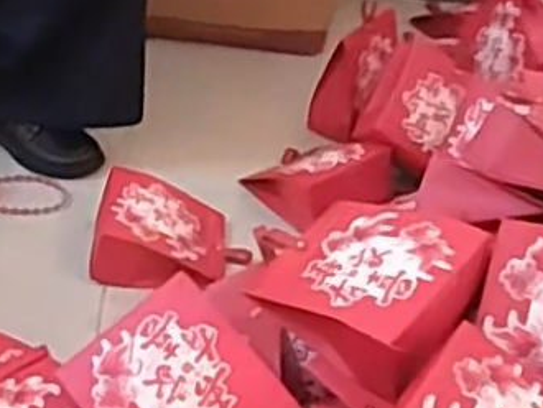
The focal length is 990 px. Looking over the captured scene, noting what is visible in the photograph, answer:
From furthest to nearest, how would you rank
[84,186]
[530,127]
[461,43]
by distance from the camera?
1. [461,43]
2. [84,186]
3. [530,127]

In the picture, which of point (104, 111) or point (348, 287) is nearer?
point (348, 287)

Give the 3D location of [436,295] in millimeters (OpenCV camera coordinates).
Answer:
(137, 77, 842)

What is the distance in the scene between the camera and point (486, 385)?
2.538 ft

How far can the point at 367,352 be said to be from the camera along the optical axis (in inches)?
33.38

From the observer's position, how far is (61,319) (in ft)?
3.996

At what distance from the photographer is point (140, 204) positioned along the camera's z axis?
4.176 feet

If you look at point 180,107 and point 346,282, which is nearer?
point 346,282

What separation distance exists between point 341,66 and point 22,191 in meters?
0.508

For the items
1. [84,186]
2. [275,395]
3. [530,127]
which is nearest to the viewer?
[275,395]

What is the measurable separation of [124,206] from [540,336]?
1.931 feet

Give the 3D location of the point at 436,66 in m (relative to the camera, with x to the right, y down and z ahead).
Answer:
(0.238, -0.198, 1.483)

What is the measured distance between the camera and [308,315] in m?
0.888

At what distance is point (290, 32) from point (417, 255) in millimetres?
937

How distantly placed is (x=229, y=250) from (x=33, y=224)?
0.887 ft

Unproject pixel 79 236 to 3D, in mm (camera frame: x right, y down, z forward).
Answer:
(-259, 43, 1327)

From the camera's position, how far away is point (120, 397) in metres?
0.866

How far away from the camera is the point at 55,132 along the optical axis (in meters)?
1.439

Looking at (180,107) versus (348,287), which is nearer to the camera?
(348,287)

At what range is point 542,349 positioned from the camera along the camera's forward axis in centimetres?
85.7

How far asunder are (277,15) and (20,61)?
524 mm

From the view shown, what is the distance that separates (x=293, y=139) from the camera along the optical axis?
1.800 m

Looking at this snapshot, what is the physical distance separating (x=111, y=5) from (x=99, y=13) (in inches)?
0.77
